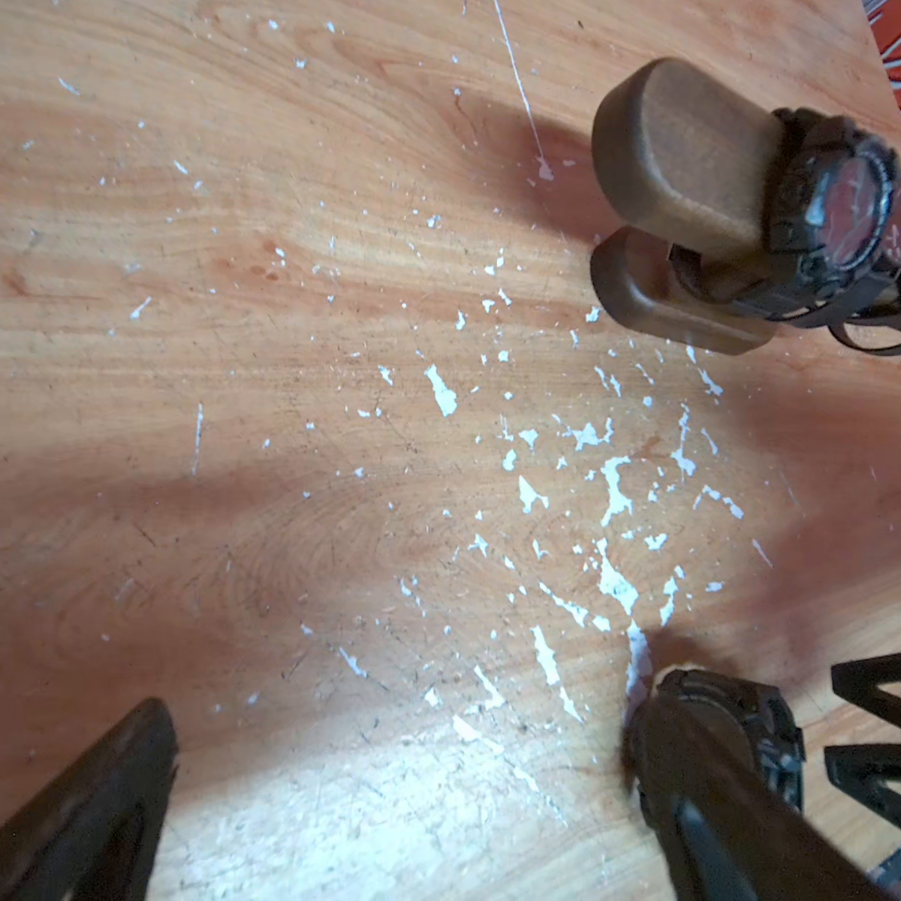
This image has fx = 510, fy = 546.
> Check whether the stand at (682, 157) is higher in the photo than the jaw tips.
yes
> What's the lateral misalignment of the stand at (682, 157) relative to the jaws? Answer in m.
right by 0.093
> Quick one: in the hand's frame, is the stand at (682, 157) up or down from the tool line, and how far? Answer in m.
up by 0.090
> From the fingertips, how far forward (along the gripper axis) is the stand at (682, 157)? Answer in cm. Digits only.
12.9
